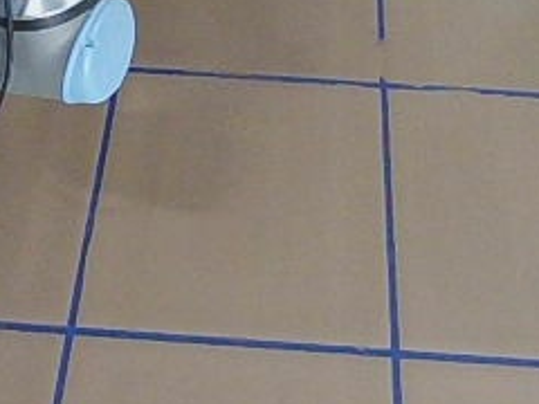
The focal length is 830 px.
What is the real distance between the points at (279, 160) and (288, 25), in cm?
24.9
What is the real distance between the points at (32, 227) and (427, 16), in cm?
68.1
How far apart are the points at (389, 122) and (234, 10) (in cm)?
30.8
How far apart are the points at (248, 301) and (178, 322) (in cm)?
9.0
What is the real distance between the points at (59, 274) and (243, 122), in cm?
33.4
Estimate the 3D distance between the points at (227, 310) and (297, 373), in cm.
11.4
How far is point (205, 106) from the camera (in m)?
1.21
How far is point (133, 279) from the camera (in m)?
1.06
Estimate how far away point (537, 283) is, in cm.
105.8
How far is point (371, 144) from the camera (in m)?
1.18
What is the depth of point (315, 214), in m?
1.11
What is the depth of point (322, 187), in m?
1.13
